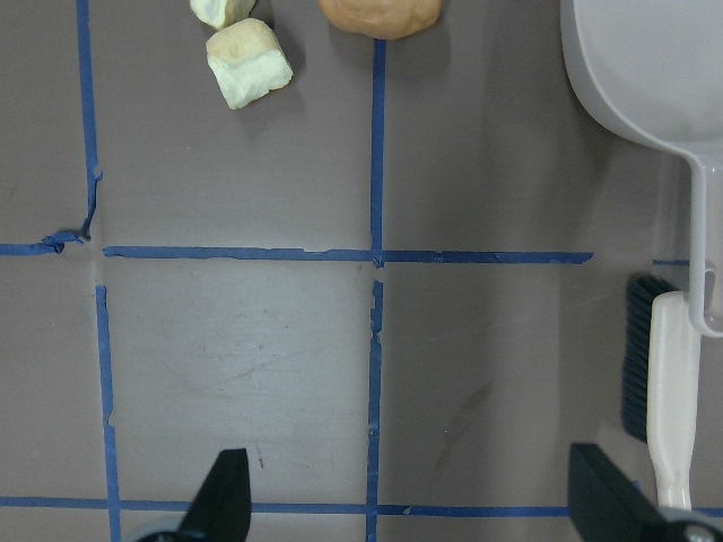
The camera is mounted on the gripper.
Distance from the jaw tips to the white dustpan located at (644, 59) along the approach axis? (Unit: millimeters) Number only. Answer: 290
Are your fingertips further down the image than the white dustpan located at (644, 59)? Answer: yes
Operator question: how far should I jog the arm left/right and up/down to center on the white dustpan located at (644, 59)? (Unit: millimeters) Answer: right by 212 and up by 200
